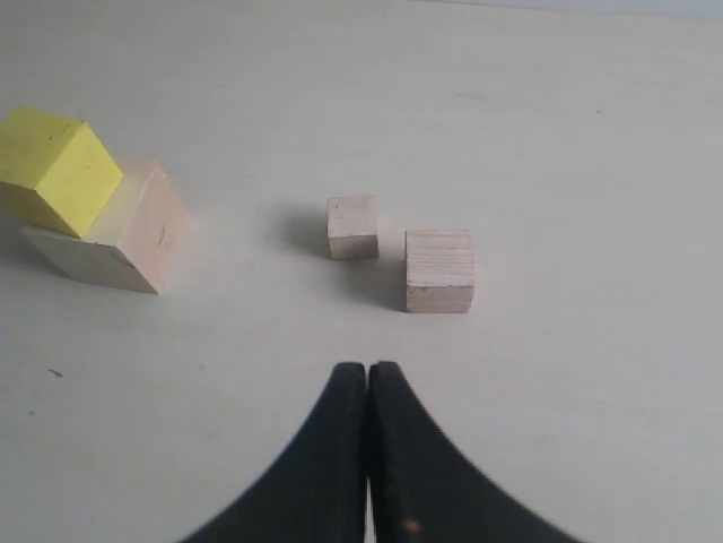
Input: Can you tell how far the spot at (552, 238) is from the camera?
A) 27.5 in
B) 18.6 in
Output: B
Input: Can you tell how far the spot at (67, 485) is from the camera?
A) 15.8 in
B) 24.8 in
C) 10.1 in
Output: A
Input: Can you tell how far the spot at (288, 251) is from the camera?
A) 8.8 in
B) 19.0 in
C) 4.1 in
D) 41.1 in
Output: B
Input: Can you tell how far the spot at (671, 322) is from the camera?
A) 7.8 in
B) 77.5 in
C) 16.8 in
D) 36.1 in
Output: C
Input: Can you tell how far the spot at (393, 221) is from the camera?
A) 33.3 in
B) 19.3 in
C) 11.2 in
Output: B
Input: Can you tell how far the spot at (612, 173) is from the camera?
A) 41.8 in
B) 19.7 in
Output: B
